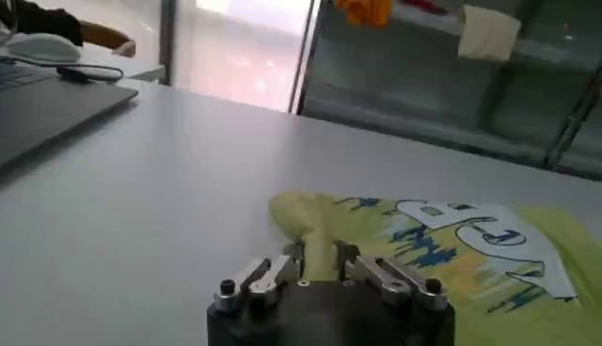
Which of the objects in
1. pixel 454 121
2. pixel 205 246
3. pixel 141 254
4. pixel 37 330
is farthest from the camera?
pixel 454 121

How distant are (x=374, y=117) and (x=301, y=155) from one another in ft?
2.669

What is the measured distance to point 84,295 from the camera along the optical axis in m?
0.155

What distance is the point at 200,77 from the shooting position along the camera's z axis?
1.648 m

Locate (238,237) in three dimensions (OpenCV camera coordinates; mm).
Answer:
(-46, 44, 226)

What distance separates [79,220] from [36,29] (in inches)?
60.25

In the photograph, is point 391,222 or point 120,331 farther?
point 391,222

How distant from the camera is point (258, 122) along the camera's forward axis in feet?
1.628

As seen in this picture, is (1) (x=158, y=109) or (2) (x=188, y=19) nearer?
(1) (x=158, y=109)

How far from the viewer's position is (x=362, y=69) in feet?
4.712

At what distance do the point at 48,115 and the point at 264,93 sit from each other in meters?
1.413

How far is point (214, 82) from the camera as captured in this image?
1658 mm

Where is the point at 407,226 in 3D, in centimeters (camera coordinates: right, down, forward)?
(9.7, 4.6, 28.6)

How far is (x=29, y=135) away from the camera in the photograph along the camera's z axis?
10.33 inches

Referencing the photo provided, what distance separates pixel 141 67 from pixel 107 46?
3.300ft

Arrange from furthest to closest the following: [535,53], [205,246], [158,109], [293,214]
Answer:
[535,53] → [158,109] → [293,214] → [205,246]

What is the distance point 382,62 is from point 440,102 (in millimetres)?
361

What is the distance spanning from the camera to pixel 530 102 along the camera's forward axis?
1.421 m

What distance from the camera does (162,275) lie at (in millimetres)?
179

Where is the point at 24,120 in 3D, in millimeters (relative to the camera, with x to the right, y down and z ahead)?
(-257, -52, 286)

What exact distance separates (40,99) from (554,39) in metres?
1.740

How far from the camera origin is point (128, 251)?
189 millimetres
